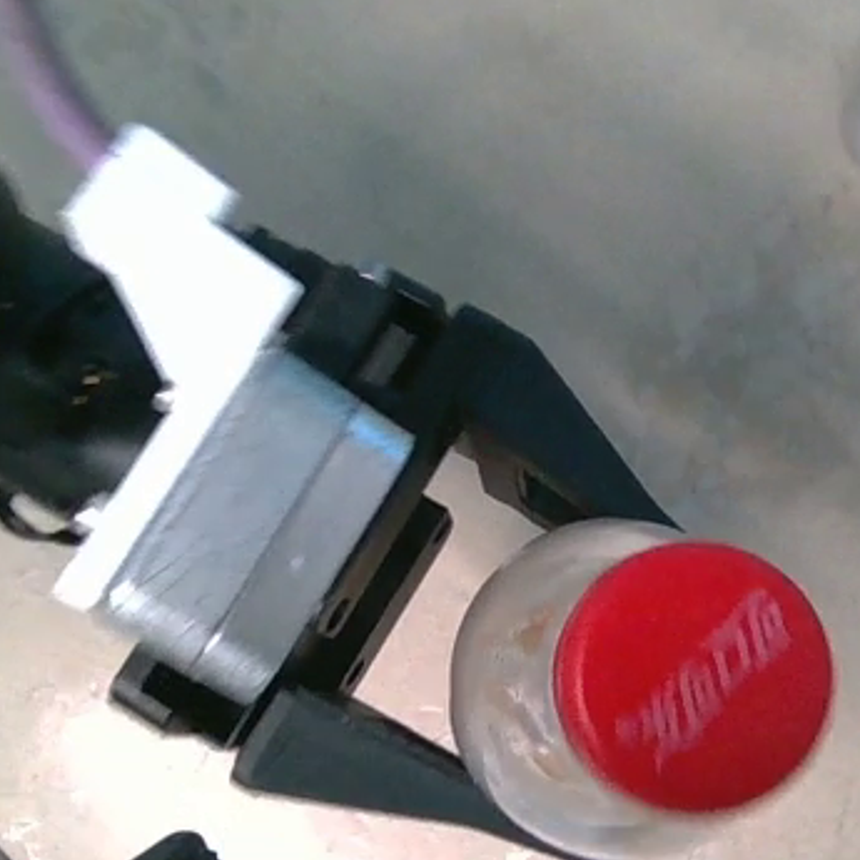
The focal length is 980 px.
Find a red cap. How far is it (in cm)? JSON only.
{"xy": [696, 654], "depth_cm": 10.3}
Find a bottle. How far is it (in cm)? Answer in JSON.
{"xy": [639, 676], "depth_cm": 10.2}
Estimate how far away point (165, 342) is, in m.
0.132
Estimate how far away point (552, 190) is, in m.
0.379
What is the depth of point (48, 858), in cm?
35.6
